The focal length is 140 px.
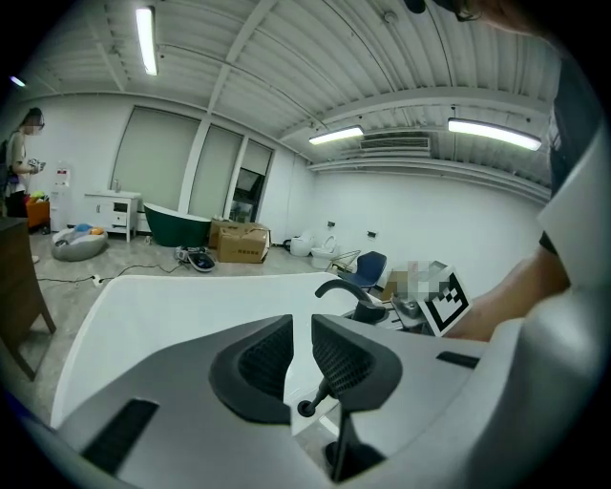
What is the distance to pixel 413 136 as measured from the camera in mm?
1584

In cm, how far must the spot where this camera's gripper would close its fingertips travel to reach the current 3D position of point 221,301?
76.9

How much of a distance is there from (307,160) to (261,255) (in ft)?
10.491

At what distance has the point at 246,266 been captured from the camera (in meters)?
2.274

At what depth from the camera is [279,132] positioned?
9.513 feet

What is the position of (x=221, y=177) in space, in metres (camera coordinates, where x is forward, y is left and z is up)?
(2.802, 1.810, 1.511)

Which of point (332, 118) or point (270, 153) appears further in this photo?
point (270, 153)

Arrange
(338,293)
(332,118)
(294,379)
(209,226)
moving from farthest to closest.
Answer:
(209,226)
(332,118)
(338,293)
(294,379)

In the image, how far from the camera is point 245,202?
3460mm

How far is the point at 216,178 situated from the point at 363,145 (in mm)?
3113

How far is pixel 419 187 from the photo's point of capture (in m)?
2.237

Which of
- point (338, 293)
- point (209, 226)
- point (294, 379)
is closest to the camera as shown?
point (294, 379)

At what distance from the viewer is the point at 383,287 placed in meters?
2.688

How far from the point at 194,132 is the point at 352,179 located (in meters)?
3.770

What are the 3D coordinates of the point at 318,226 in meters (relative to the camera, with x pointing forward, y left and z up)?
(4.133, -0.461, 0.523)

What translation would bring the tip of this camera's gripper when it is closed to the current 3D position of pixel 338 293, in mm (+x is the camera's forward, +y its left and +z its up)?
(1002, -282, -340)

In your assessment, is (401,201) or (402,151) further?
(401,201)

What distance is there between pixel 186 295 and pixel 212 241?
2.211 meters

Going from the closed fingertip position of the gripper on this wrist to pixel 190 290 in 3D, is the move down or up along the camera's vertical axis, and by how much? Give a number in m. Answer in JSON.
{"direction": "down", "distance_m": 0.176}

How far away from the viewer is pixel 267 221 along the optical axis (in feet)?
12.448

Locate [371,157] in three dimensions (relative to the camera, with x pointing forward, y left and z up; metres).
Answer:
(2.502, -1.406, 1.782)

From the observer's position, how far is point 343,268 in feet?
11.142

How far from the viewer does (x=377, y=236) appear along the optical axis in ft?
9.438

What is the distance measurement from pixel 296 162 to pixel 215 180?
7.252 feet

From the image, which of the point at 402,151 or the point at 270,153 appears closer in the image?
the point at 402,151

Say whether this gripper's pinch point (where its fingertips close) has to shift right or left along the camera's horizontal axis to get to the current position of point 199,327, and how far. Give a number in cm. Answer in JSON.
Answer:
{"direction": "left", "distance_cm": 50.0}

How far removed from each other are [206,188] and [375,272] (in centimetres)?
353.9
